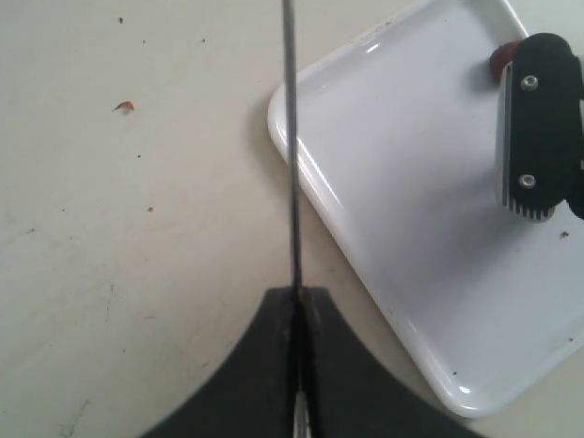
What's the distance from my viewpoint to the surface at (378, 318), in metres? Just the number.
0.313
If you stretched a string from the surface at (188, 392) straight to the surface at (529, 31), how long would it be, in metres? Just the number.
0.341
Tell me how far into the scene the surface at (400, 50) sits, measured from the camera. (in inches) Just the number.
12.5
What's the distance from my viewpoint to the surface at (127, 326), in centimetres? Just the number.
29.1
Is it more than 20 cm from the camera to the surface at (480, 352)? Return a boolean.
true
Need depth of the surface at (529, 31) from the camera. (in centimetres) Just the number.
33.3
